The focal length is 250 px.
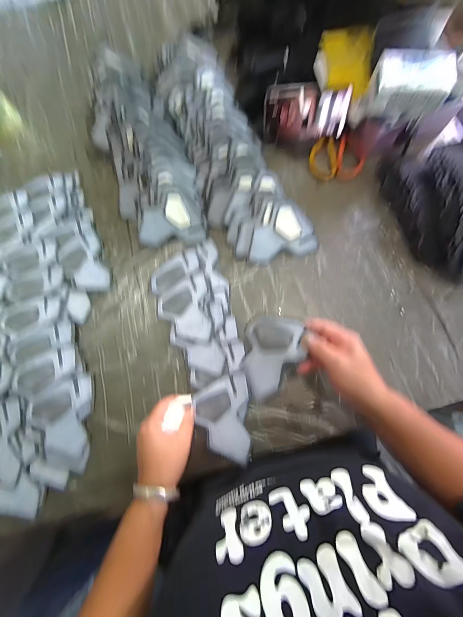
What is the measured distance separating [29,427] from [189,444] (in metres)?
0.261

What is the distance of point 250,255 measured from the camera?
1.500 ft

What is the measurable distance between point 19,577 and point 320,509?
826 mm

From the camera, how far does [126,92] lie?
440mm

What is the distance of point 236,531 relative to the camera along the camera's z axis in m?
0.228

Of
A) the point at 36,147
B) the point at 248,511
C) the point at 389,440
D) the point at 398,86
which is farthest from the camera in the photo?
the point at 36,147

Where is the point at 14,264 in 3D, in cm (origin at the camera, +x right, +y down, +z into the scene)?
(-40.8, -8.3, 46.9)

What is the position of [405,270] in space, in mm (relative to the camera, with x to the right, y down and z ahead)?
(307, -66, 439)

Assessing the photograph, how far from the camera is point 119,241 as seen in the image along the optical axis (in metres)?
0.496

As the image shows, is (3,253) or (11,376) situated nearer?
(11,376)

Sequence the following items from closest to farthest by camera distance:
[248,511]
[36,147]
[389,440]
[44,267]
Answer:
[248,511] → [389,440] → [44,267] → [36,147]

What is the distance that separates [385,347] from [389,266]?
0.145 m

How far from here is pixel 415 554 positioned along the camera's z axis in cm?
17.7

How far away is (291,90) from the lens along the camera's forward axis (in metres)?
0.442

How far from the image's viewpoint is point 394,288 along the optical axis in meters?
0.434

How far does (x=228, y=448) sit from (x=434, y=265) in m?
0.463

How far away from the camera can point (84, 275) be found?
47.3 centimetres

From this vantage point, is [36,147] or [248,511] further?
[36,147]

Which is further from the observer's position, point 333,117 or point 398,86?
point 333,117

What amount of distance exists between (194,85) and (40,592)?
1.241m

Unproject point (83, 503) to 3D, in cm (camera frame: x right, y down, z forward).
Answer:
(-22.4, 29.5, 37.7)

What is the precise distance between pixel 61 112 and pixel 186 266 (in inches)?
19.66

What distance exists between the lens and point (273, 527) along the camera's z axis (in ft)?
0.735
